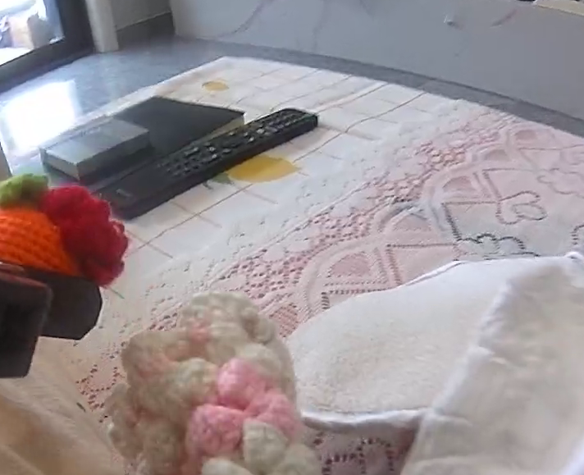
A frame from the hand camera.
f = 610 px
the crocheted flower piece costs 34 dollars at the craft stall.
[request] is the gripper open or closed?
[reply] can't tell for sure from this view
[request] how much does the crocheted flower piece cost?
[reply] 34 dollars
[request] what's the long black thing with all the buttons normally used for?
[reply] controlling a tv or similar device
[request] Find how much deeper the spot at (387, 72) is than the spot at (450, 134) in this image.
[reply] 141.9 cm
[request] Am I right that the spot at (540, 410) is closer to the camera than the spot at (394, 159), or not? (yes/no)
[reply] yes
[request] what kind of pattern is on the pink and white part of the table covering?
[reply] it has a lacy pattern with flowers and scalloped shapes.
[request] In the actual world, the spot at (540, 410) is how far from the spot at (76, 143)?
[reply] 49.6 cm
